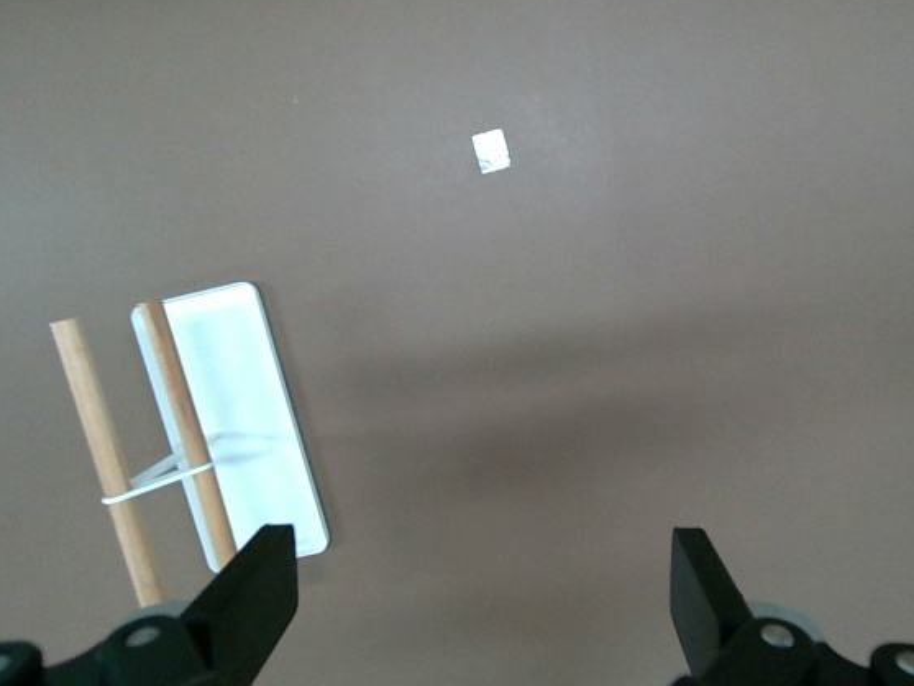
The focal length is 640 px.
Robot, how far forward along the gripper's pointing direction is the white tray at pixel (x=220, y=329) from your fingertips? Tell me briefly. 0.367 m ahead.
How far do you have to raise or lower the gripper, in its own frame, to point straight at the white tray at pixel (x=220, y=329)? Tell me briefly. That's 0.005 m up, gripper frame.
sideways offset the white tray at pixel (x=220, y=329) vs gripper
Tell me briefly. Just about 0.247 m to the left.
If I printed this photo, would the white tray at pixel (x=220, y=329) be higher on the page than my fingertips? Yes.
